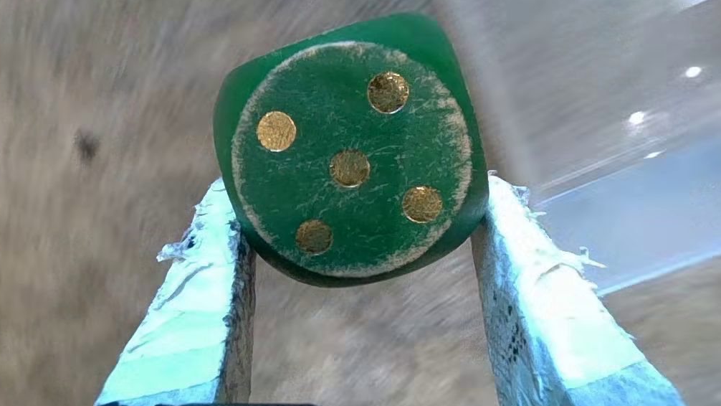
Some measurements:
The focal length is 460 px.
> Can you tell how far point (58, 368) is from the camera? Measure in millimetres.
317
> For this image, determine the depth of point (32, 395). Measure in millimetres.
326
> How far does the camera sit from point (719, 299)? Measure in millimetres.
307
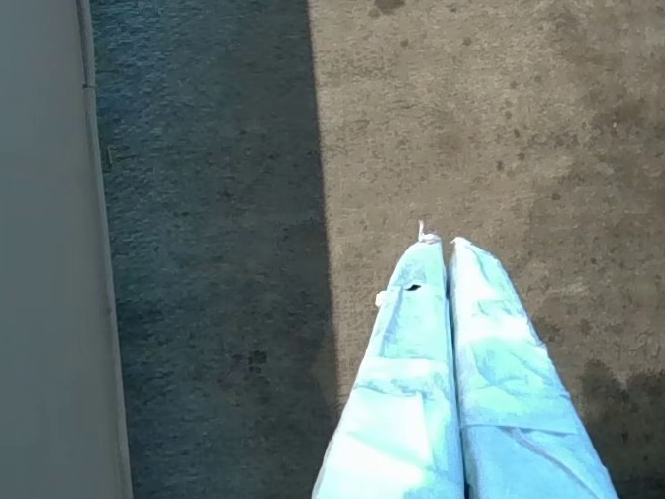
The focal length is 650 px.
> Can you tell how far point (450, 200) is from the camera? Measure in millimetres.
554
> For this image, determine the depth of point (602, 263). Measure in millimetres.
538
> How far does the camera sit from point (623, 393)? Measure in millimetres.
534
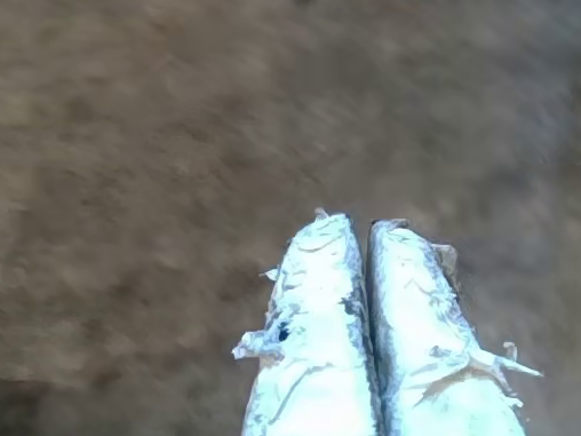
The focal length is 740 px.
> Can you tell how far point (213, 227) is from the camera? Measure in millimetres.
544
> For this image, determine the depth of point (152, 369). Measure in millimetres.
547
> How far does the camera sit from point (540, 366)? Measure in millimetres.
542
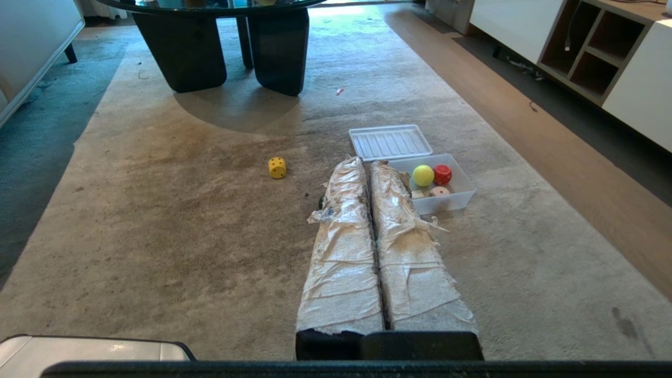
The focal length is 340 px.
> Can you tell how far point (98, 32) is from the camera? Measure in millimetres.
1931
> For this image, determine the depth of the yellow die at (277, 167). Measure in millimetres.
1054
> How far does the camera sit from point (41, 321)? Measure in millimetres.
742
